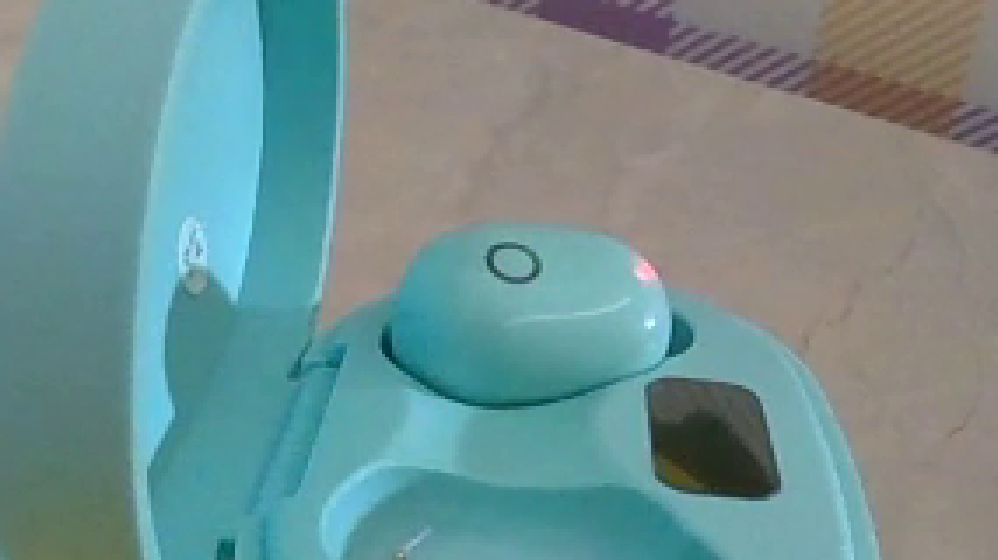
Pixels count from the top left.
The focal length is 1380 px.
> To guard the seated earbud at (509, 316) against a sideways collision with the lid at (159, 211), on which side of the seated earbud at (509, 316) should a bumper go, left or right?
(A) right
(B) left
B
> Using pixel coordinates with the origin at the top-left corner, does the seated earbud at (509, 316) have a smaller x value than the lid?
(A) no
(B) yes
A
> Making a collage where they overlap and the real depth order is kept, which of the lid or the seated earbud at (509, 316) goes in front?
(A) the seated earbud
(B) the lid
B
